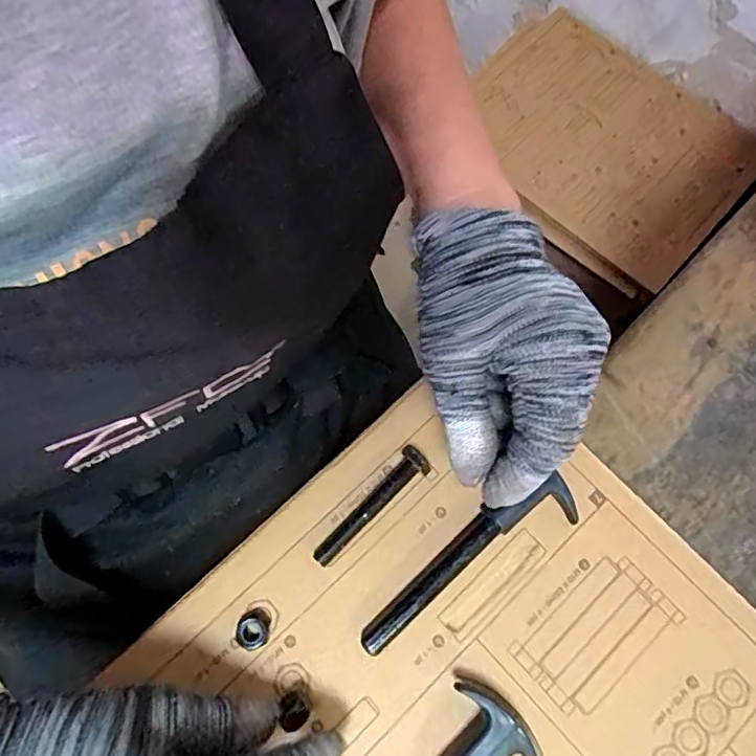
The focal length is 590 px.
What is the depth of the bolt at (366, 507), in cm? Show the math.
Edges: (422, 453), (323, 567)
Physical size ≈ 7.8 cm
Size in the image = √((422 - 323)² + (567 - 453)²) = 151 px
Distance = focal length × physical size / size in the image = 590 × 7.8 / 151 = 30.5 cm
